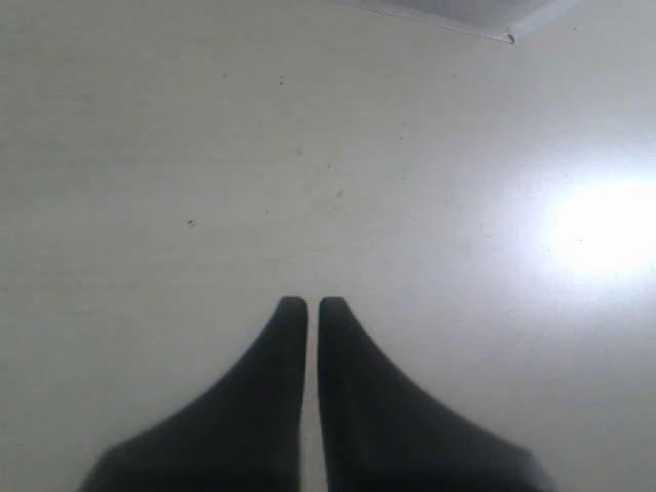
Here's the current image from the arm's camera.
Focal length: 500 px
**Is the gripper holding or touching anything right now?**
Nothing that can be seen.

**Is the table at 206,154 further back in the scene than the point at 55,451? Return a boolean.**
true

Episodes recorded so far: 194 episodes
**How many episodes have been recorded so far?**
So far, 194 episodes have been recorded.

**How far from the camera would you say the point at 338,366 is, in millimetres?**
around 85mm

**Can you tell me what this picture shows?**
Two dark gripper fingers point over a pale, scuffed surface with a bright glare on the right and the corner of a light-coloured object at the top.

